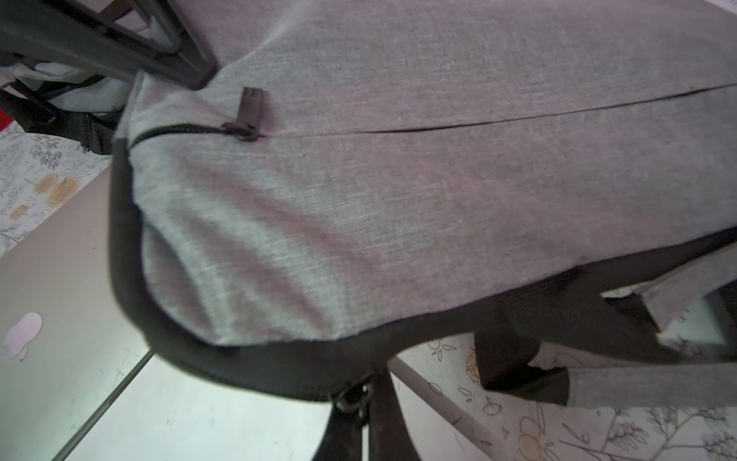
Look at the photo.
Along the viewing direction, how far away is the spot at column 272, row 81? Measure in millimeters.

It's 104 mm away.

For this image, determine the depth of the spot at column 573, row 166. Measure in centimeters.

Looks like 10.6 cm.

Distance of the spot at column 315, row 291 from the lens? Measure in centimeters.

Looks like 7.1 cm.

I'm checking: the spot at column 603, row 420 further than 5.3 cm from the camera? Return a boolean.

true

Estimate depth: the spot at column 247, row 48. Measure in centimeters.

Its depth is about 11.1 cm.

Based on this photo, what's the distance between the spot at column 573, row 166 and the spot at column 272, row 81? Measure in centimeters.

About 12.7 cm apart.

